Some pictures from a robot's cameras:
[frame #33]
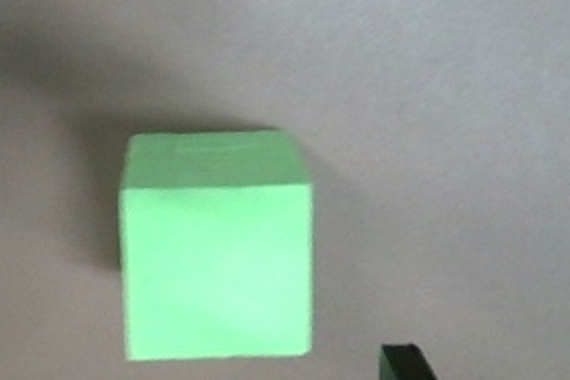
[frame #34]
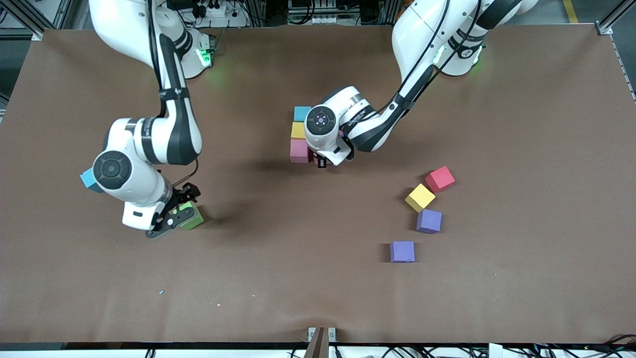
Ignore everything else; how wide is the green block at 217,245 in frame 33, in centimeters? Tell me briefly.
To grasp the green block at 217,245 in frame 33, the gripper must open about 6.2 centimeters.

